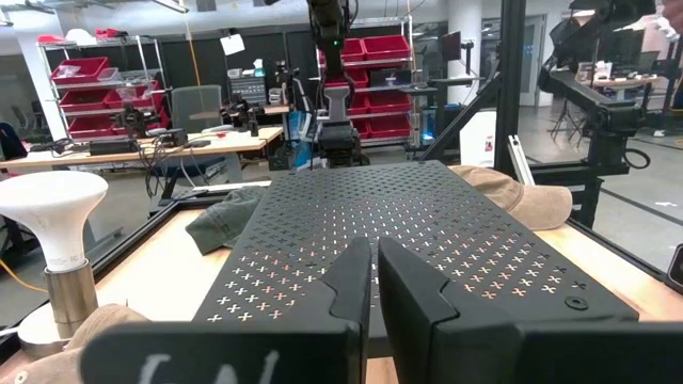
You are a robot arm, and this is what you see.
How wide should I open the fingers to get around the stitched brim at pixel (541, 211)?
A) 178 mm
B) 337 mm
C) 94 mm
C) 94 mm

